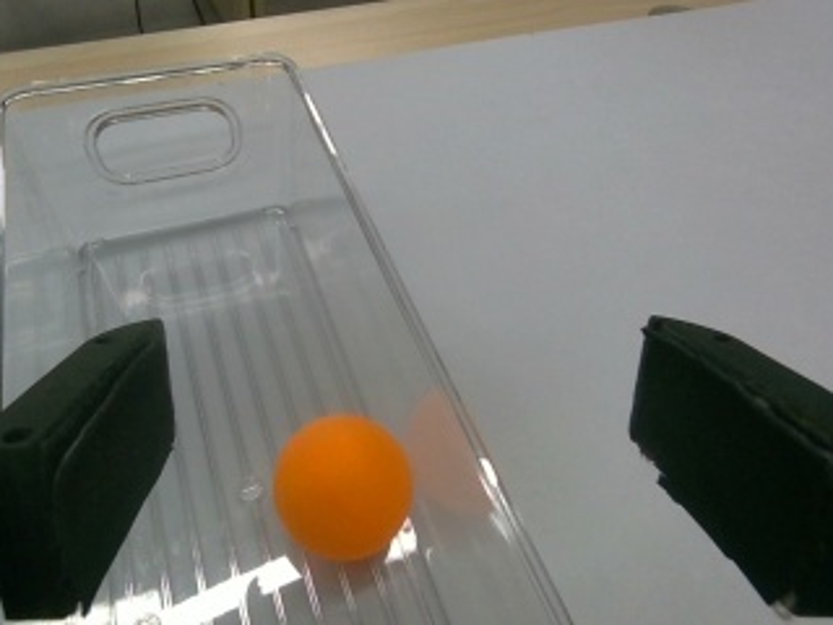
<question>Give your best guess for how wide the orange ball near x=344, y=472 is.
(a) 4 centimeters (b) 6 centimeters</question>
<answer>(a)</answer>
